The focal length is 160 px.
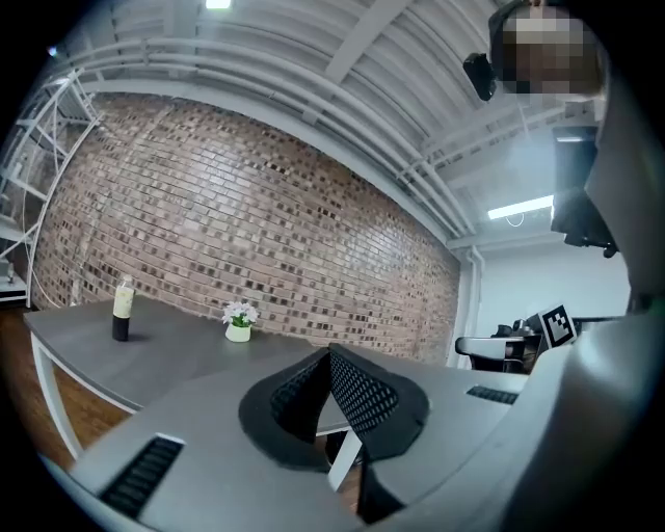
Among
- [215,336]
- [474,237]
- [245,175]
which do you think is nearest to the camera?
[215,336]

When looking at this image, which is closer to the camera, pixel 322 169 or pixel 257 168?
pixel 257 168

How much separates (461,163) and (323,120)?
1.623 meters

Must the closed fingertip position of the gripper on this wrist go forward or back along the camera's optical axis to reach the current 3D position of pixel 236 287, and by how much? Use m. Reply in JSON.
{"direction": "forward", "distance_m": 0.813}

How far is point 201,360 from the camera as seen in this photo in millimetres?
412

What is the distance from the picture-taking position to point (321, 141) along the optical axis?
1.307m

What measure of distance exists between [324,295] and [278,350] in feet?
1.834

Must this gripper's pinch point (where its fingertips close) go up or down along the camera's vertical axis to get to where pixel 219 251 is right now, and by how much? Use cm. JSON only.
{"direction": "up", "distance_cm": 13.2}

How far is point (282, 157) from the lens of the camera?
44.17 inches

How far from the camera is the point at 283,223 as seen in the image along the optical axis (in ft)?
3.620

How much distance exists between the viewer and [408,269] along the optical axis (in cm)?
177.1

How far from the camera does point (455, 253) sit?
2.540 meters

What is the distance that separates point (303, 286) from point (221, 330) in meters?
0.617

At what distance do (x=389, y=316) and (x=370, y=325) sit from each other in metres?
0.272

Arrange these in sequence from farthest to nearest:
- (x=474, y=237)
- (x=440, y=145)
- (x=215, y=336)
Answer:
(x=474, y=237) → (x=440, y=145) → (x=215, y=336)

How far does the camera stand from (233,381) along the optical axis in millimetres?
384

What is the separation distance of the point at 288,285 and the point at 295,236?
36.4 cm

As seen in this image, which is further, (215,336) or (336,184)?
(336,184)

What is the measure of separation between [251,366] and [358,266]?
1118 millimetres

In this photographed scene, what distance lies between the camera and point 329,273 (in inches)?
49.56

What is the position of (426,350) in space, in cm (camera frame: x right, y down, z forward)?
(140.3, 128.3, 194.2)

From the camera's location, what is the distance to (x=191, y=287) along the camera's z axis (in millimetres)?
783

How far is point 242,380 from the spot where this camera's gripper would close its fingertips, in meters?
0.543

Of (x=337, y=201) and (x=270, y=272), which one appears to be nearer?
(x=270, y=272)

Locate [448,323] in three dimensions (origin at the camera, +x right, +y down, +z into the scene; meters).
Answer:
(2.089, 1.069, 2.334)

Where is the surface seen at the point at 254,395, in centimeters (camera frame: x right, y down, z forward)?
(-3.1, 5.3, 4.8)

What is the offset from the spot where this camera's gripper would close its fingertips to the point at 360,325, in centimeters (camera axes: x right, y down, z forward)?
(25.2, 51.2, 126.0)
